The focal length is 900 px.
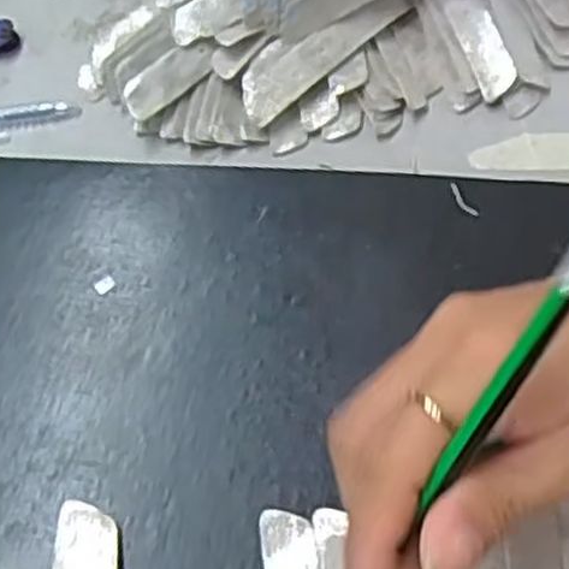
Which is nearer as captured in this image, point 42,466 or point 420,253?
point 42,466

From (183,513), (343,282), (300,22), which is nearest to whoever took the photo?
(183,513)

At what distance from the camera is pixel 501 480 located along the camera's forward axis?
233 millimetres

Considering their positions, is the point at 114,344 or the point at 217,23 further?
the point at 217,23

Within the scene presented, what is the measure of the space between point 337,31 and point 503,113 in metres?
0.085

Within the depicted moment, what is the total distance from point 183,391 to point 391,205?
0.115 meters

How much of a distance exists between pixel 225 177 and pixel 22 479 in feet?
0.478

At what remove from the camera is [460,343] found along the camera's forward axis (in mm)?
244

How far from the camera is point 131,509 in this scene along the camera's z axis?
1.049 ft

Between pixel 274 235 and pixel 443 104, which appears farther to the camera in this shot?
pixel 443 104

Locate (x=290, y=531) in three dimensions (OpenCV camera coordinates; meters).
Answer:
(0.002, 0.085, 0.312)

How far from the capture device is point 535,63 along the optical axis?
417mm

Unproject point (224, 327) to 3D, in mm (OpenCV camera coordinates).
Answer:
(-23, 17, 348)

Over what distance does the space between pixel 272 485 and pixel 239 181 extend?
0.129m

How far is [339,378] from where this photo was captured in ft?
1.111

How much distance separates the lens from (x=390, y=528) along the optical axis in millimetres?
236

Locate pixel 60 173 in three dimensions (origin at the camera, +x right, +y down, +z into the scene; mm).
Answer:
(-96, -47, 382)

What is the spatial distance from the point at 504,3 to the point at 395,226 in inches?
5.51

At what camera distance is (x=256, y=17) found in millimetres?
400

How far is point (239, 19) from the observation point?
406mm

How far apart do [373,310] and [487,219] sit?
0.062 meters

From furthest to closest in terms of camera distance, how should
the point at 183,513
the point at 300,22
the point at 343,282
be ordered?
the point at 300,22 > the point at 343,282 > the point at 183,513

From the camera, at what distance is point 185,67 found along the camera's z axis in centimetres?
40.9
